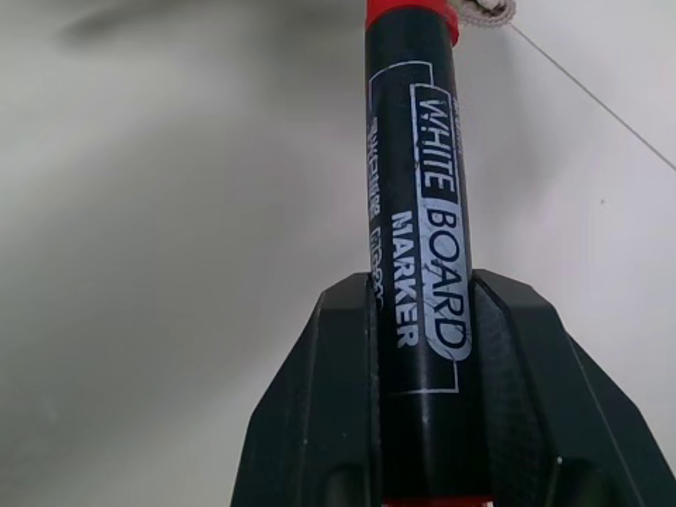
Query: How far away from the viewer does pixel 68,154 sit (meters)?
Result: approx. 0.197 m
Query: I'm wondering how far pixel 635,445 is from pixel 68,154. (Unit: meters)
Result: approx. 0.196 m
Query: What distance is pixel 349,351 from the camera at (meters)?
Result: approx. 0.070 m
